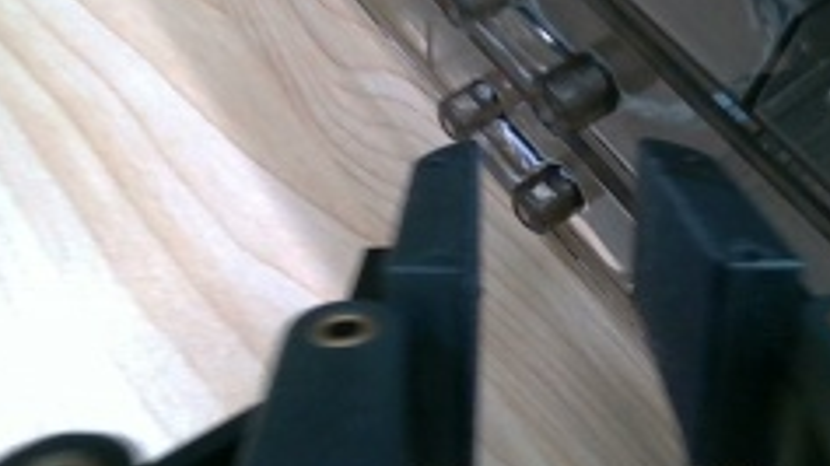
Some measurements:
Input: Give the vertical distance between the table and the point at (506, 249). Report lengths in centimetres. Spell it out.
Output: zero centimetres
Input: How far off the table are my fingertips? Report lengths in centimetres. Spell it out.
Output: five centimetres
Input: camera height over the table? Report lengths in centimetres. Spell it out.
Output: fifteen centimetres
